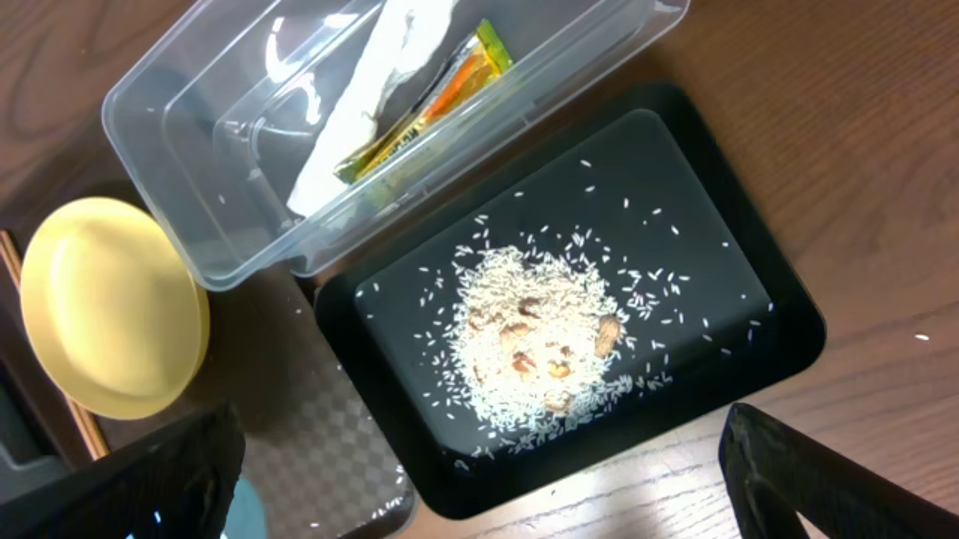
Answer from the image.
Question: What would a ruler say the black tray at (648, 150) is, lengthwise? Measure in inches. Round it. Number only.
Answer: 11

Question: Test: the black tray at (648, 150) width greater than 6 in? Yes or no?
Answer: Yes

